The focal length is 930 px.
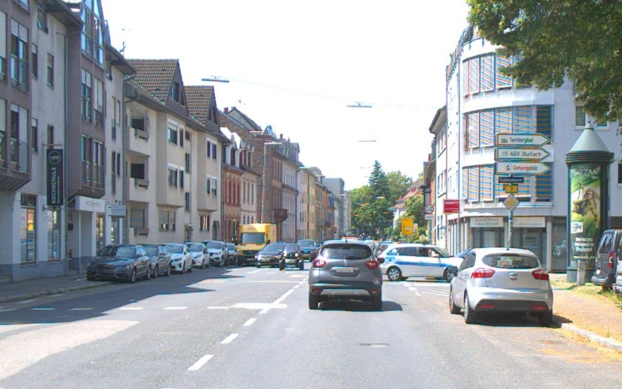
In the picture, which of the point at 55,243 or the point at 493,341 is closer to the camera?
the point at 493,341

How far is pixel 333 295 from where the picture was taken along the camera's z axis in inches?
831

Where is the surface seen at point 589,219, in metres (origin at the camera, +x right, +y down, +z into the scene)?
(9.62, 0.82, 31.54)

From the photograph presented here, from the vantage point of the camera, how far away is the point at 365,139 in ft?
225

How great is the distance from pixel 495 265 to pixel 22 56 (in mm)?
22742

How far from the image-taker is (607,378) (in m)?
10.7

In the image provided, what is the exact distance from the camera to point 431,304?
78.4 ft

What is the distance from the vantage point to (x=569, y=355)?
12.9 meters

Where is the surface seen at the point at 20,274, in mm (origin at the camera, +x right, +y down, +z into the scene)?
(-10772, 2860, 35489)

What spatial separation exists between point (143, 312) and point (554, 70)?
34.7 ft

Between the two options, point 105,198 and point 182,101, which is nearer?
point 105,198

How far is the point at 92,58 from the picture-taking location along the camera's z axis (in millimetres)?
44633

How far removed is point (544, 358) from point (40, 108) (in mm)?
29763

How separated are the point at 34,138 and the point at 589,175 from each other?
21.5 meters

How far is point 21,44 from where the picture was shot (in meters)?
34.3

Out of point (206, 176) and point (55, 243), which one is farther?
point (206, 176)

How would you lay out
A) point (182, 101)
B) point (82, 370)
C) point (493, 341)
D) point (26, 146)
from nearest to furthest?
point (82, 370)
point (493, 341)
point (26, 146)
point (182, 101)

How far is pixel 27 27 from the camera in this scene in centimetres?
3480

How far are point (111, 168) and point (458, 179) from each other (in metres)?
19.3

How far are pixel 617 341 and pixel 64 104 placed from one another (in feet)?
106

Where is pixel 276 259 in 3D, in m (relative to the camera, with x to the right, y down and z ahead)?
(-2.07, 3.76, 56.97)

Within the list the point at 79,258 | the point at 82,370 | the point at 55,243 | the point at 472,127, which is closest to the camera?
the point at 82,370

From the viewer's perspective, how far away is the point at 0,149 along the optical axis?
31915mm
